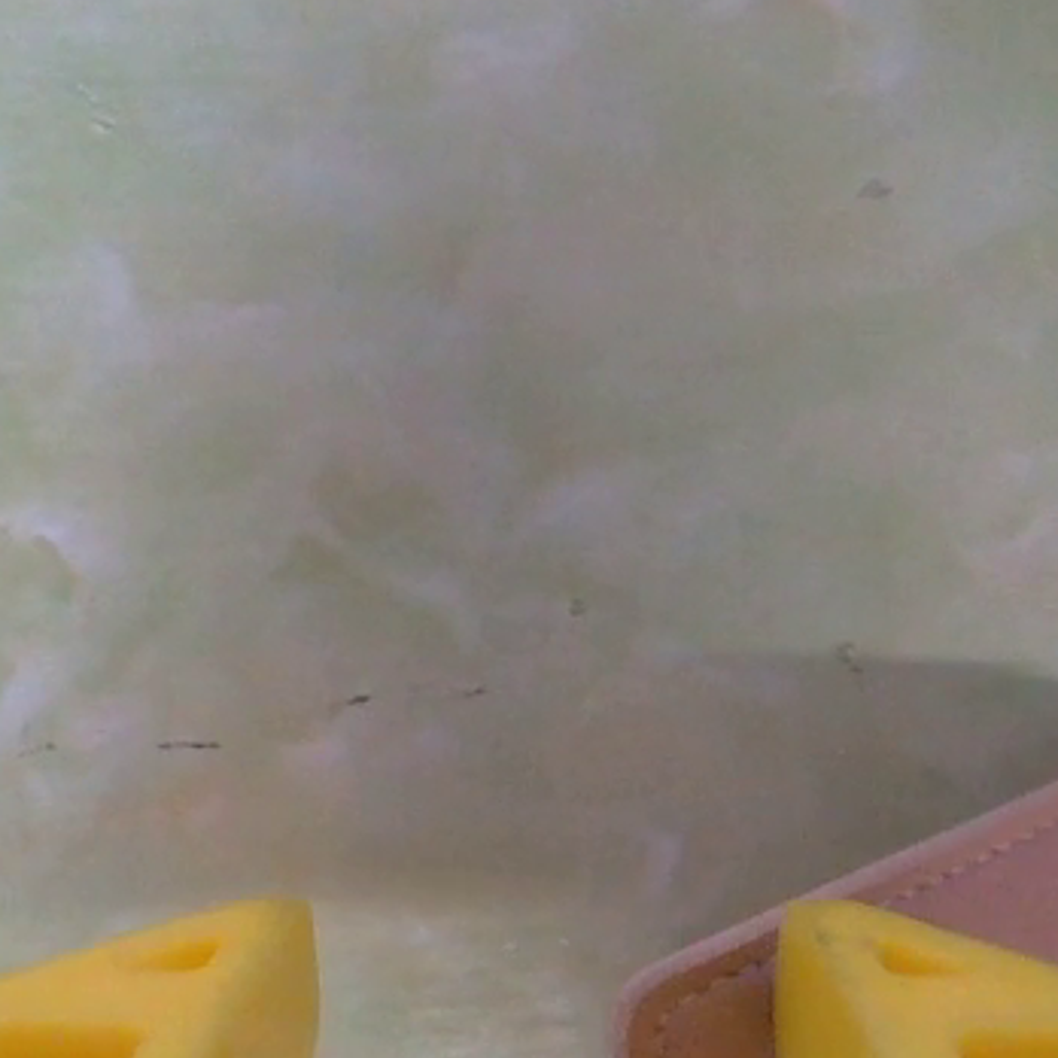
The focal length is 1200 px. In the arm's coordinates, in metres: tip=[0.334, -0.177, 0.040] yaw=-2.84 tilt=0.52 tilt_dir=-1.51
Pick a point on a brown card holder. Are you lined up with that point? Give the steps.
Brown card holder: pixel (1041, 877)
Spot straight below the gripper: (512, 800)
Gap right in the picture ≈ 0.049 m
Gap up in the picture ≈ -0.005 m
Picture right, in the arm's axes = (cos(yaw), sin(yaw)) = (cos(-2.84), sin(-2.84)) = (-0.955, -0.297)
Picture up, in the arm's axes = (-sin(yaw), cos(yaw)) = (0.297, -0.955)
Move = gap right * picture right + gap up * picture up = 0.049 * (-0.955, -0.297) + (-0.005) * (0.297, -0.955) = (-0.048, -0.010) m
Target = tip + move = (0.334, -0.177) + (-0.048, -0.010) = (0.286, -0.187) m
Distance to move = sqrt((-0.048)^2 + (-0.010)^2) = 0.049 m
Lined up (within 0.02 m)? 0.049 >= 0.02, so no
